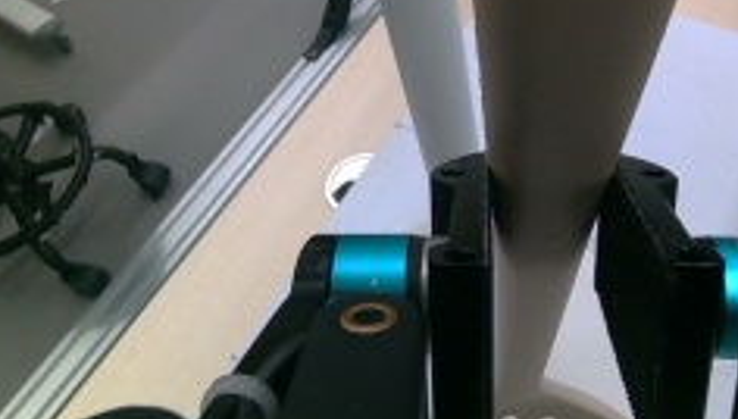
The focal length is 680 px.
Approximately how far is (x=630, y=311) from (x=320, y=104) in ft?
1.616

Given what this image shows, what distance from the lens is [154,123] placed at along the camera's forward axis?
1471 mm

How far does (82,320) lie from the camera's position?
1.265 meters

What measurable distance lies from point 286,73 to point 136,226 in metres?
0.427

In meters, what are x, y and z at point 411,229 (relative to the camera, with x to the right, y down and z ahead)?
(0.030, 0.014, 0.467)

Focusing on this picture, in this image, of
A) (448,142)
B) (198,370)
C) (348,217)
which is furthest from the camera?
(348,217)

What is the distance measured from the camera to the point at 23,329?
1.284m

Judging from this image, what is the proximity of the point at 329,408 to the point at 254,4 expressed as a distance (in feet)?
5.380

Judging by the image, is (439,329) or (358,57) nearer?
(439,329)

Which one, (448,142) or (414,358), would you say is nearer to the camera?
(414,358)

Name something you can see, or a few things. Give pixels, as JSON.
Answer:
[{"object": "handle", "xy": [570, 39]}]

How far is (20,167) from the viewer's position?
128.0cm

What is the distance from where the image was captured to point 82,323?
1.263m

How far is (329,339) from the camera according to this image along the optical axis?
0.225 feet

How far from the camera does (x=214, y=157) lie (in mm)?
1391

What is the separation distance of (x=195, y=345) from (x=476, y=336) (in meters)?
0.413

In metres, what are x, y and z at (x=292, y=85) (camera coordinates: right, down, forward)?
(-0.152, -0.257, 1.441)

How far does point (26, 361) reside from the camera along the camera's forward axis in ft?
4.110
